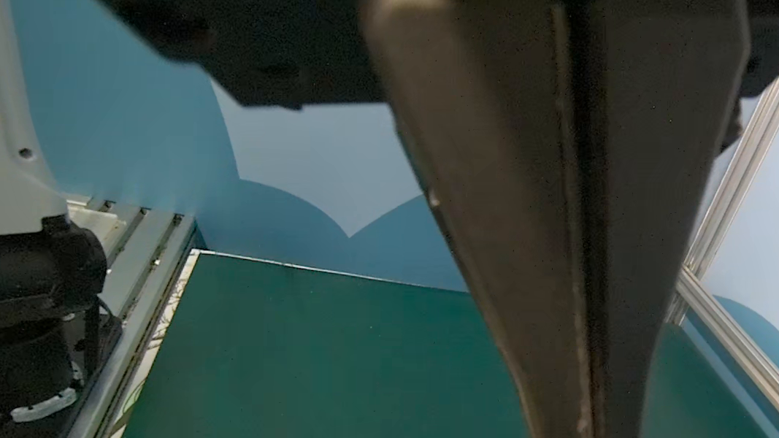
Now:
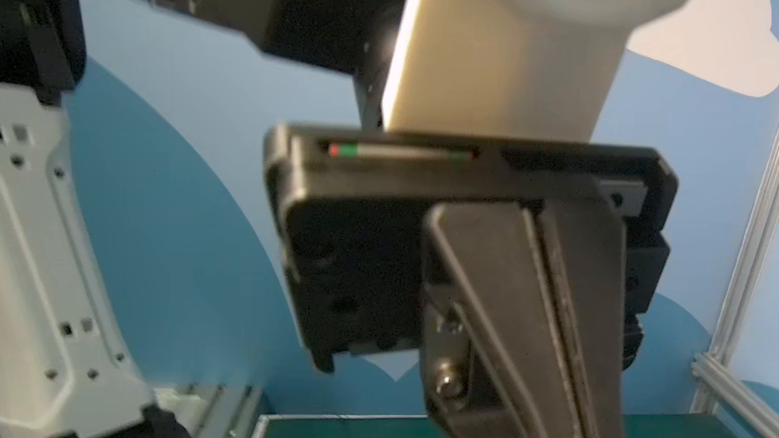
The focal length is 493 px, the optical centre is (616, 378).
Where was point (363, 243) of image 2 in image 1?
moved
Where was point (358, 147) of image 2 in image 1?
moved
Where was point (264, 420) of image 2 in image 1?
[195, 254]
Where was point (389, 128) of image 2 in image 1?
out of view
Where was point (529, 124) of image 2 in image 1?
out of view
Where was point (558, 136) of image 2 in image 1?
moved
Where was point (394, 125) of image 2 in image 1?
out of view
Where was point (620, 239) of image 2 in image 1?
moved
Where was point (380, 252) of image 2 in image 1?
moved
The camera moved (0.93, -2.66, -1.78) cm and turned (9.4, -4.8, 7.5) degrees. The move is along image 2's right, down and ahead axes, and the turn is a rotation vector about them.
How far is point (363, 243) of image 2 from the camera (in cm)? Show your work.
In image 1: it moved, so can't triangulate
Depth by eye: about 10.7 cm
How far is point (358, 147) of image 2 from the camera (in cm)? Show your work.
In image 1: it moved, so can't triangulate
Depth by eye: about 10.7 cm
